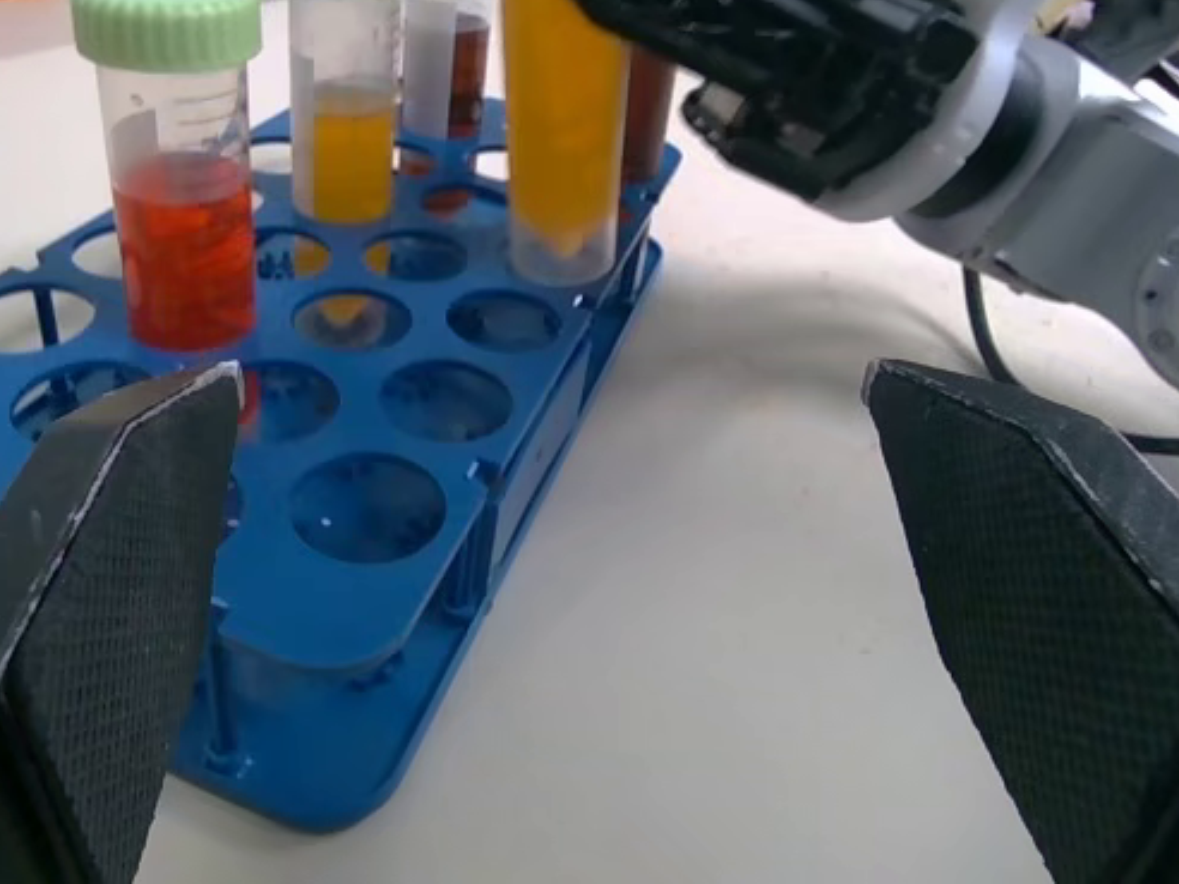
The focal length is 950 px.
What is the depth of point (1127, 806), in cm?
6.3
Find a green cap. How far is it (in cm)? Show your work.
Position in the image: (149, 20)
Edge pixels: (73, 19), (260, 19)
Size in pixels = 260 - 73 = 187 px
Physical size ~ 3.3 cm
Depth = focal length * physical size / size in pixels = 950 * 3.3 / 187 = 16.8 cm
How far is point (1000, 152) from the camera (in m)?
0.228
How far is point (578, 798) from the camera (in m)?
0.169
